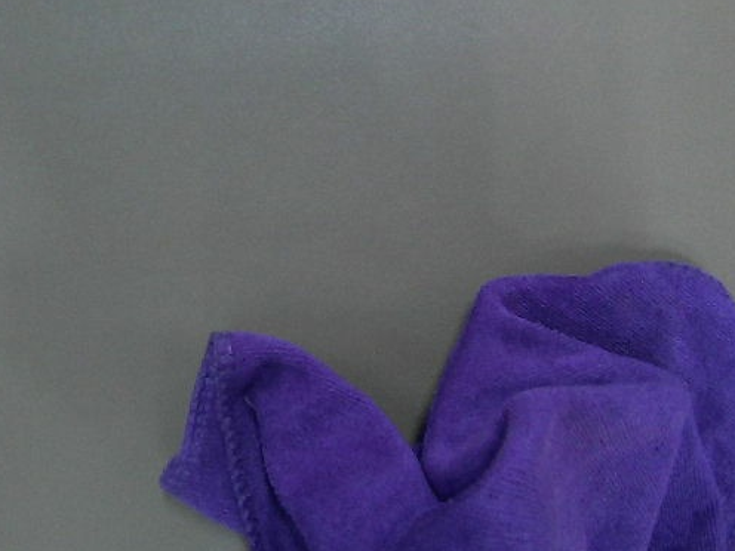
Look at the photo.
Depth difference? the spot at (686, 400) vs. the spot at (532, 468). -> Roughly 2.9 cm.
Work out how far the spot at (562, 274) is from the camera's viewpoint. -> About 22.2 cm.
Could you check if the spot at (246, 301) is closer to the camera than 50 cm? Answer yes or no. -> Yes
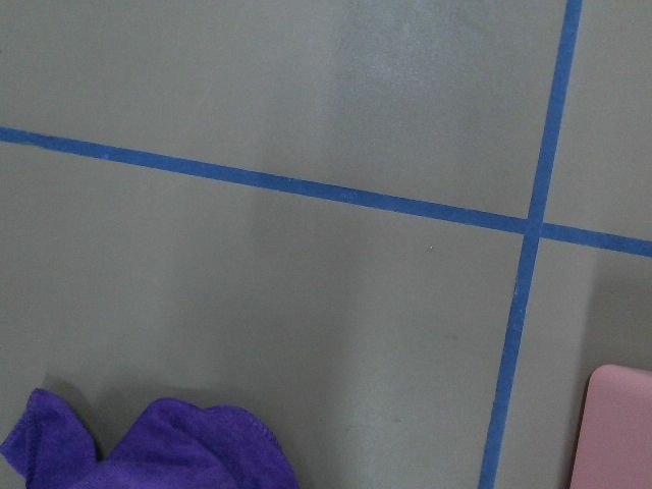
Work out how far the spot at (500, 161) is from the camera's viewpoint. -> About 30.5 cm.
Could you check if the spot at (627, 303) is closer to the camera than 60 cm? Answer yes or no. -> Yes
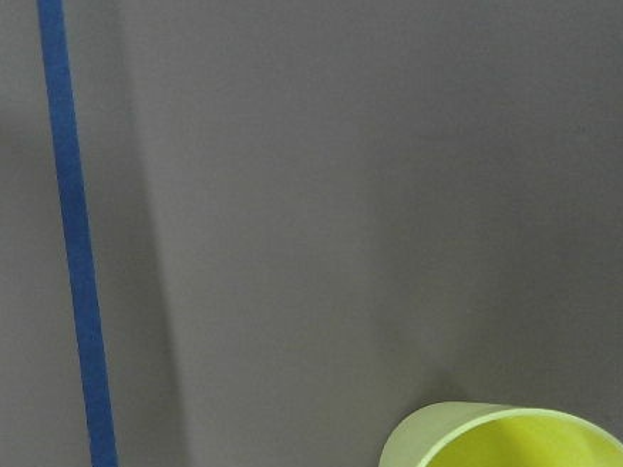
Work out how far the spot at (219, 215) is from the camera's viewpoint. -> About 26.2 cm.
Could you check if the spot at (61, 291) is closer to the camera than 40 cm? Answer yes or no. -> Yes
